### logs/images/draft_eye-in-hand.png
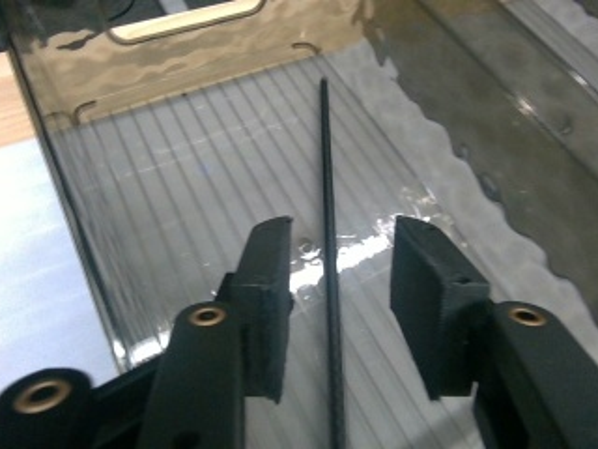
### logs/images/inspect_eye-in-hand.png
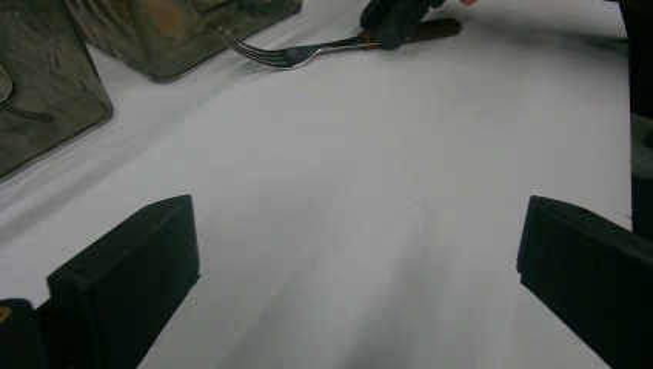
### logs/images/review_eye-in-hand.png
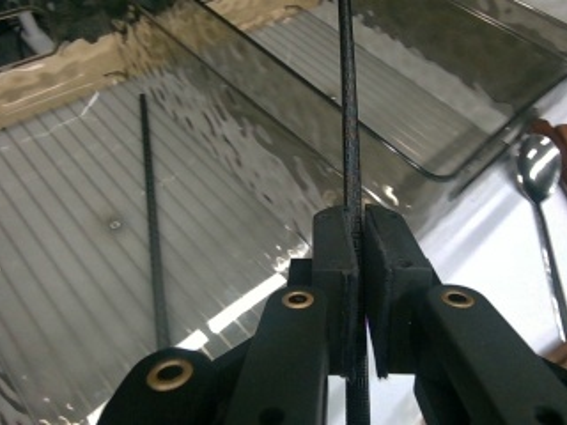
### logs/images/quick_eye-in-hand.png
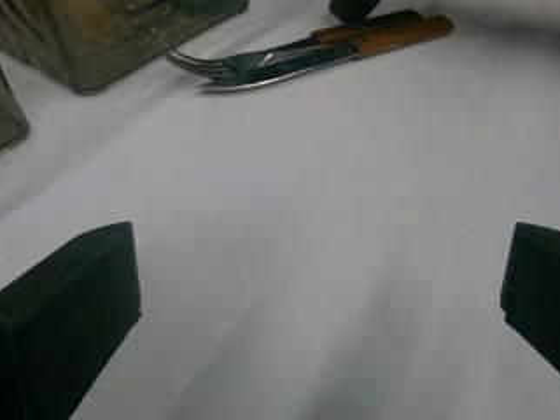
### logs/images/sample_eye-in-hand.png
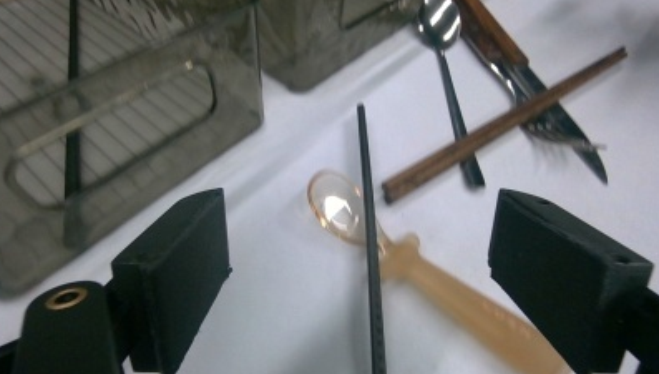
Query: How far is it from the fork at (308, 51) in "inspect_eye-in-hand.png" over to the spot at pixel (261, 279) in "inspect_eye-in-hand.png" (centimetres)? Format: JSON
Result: {"result_cm": 16.9}
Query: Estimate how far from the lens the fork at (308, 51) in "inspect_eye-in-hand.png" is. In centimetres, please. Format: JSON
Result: {"result_cm": 23.7}
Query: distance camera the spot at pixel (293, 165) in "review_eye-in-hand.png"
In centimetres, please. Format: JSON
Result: {"result_cm": 19.0}
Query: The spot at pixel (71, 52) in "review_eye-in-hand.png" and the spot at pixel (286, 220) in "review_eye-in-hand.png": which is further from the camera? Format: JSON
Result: {"result": "spot at pixel (71, 52) in \"review_eye-in-hand.png\""}
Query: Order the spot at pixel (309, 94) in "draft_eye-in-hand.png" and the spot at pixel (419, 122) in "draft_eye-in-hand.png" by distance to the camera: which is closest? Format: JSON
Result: {"result": "spot at pixel (419, 122) in \"draft_eye-in-hand.png\""}
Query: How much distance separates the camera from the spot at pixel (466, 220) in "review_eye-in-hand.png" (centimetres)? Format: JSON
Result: {"result_cm": 24.5}
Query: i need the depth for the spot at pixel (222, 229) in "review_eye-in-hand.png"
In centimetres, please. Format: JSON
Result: {"result_cm": 23.2}
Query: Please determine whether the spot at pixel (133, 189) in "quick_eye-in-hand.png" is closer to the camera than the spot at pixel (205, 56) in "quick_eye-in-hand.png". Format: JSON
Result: {"result": true}
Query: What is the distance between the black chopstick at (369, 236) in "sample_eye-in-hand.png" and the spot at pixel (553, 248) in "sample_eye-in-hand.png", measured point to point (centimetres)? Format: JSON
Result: {"result_cm": 10.0}
